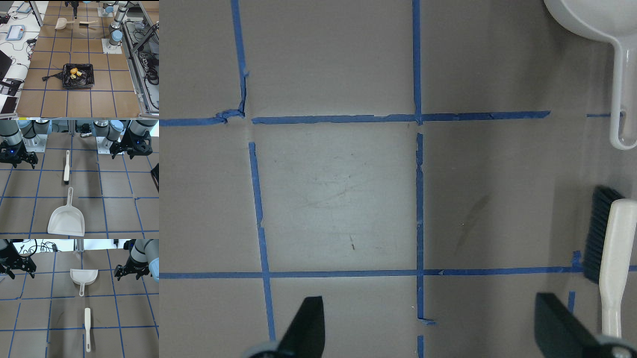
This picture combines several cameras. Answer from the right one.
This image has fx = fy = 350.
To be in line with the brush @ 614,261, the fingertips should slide 0.280 m right.
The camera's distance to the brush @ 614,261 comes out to 0.476 m.
